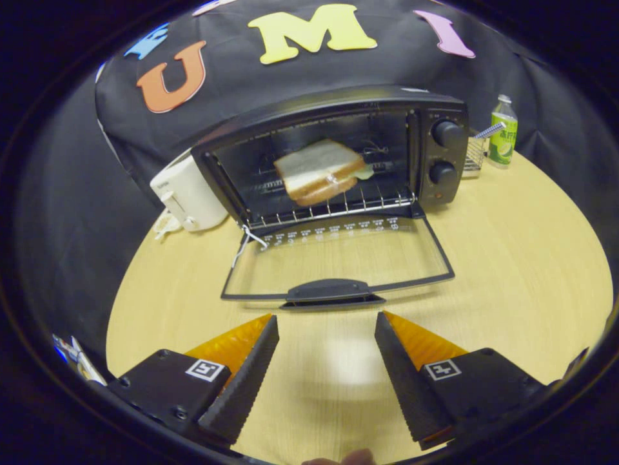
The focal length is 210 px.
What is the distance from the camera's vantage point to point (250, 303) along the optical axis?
0.823 feet

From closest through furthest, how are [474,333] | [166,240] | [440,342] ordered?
1. [440,342]
2. [474,333]
3. [166,240]

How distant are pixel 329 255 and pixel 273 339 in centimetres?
16.4

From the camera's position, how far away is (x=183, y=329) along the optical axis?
236 mm

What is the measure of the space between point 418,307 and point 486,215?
8.64 inches

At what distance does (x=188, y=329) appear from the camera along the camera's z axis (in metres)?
0.235

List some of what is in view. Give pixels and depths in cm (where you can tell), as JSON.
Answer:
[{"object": "dark handle", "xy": [329, 290], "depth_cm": 19.9}, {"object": "green-labelled bottle", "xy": [503, 132]}, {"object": "white toaster", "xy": [190, 194], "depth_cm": 32.1}, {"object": "round wooden table", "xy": [522, 258]}, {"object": "black toaster oven", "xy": [438, 139], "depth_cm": 17.6}, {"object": "wire rack", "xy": [329, 210]}]

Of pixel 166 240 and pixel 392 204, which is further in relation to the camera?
pixel 166 240

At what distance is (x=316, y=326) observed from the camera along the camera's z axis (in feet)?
0.684

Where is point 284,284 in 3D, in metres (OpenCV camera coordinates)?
(-0.033, 0.076, 0.257)

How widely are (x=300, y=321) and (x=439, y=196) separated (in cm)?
26.0

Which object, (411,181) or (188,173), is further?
(188,173)

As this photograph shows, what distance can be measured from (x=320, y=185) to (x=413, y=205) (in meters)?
0.130

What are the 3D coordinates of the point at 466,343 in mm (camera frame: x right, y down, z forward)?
(159, 134, 135)

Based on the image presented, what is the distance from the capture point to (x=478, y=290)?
17.6 cm

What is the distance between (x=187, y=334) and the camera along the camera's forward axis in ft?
0.744

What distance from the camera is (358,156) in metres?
0.224

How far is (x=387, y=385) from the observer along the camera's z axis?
13.3 centimetres
